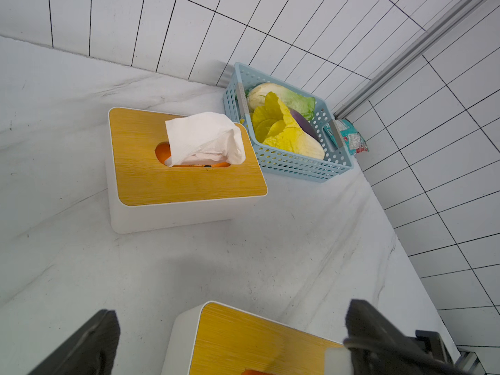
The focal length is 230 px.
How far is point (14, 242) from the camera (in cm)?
26.0
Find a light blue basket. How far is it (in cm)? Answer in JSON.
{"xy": [282, 162], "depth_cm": 47.8}
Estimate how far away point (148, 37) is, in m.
0.46
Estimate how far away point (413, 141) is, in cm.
68.5
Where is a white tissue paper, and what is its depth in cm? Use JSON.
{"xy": [203, 136], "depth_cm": 26.7}
